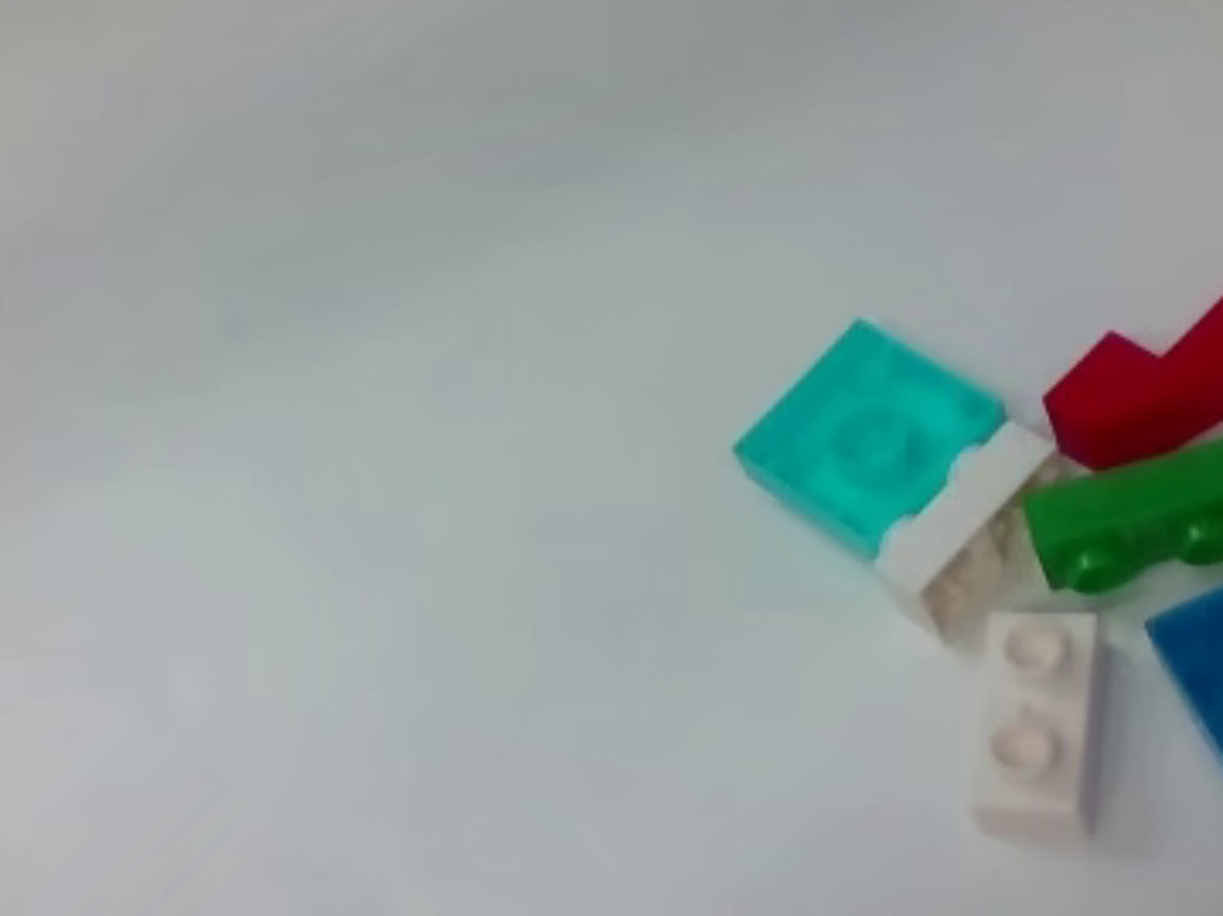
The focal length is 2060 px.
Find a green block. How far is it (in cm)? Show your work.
Pixel: (1187, 505)
Edge pixels: (1129, 467), (1156, 562)
Size in the image = √((1156 − 1129)² + (562 − 467)²) = 99 px
Real size ≈ 1.5 cm
Depth = focal length × real size / size in the image = 2060 × 1.5 / 99 = 31.2 cm
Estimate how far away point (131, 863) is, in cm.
36.4
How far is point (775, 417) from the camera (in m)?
0.344
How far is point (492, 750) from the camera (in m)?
0.346
